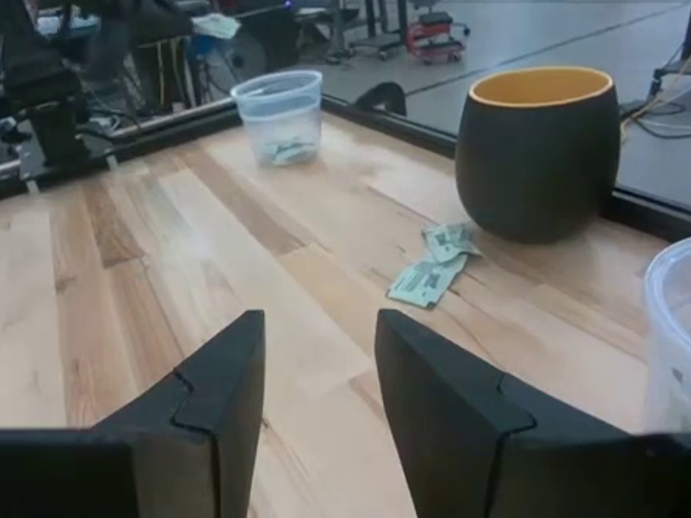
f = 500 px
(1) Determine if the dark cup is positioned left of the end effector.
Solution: No
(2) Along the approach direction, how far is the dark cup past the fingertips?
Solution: About 0.218 m
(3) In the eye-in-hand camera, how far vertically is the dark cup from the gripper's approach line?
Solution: Up by 0.005 m
